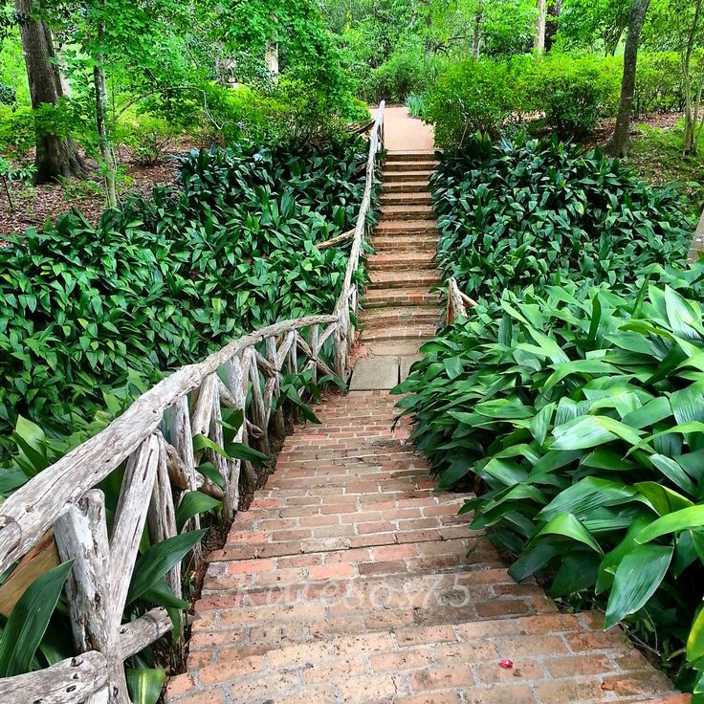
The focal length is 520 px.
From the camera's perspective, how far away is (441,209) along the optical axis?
26.6 feet

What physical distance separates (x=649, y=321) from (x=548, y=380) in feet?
2.02

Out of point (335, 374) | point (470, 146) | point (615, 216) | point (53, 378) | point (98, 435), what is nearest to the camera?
point (98, 435)

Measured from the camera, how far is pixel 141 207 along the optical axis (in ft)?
22.9

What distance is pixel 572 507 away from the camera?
145cm

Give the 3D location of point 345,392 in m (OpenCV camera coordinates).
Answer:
(-0.07, 0.43, 5.56)

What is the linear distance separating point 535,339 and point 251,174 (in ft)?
21.0

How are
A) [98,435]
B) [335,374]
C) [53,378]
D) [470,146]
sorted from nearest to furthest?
[98,435], [53,378], [335,374], [470,146]

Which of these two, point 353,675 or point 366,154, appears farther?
point 366,154

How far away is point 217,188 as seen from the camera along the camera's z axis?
24.8 feet

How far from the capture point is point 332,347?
5582 millimetres

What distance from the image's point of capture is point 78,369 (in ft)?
16.3

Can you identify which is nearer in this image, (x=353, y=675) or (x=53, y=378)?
(x=353, y=675)

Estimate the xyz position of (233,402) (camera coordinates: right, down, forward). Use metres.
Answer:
(-0.60, 0.26, 2.68)

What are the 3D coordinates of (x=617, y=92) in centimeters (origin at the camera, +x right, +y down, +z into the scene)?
(441, -431, 869)

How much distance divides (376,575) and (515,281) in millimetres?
5157

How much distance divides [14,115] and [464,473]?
21.7 ft

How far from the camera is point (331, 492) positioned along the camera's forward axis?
286 cm

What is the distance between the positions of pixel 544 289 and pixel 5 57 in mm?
19352

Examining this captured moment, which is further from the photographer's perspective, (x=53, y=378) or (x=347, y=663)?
(x=53, y=378)

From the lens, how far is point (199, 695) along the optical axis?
1339 mm

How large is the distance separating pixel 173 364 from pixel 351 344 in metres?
2.07

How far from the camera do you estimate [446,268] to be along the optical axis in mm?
7137
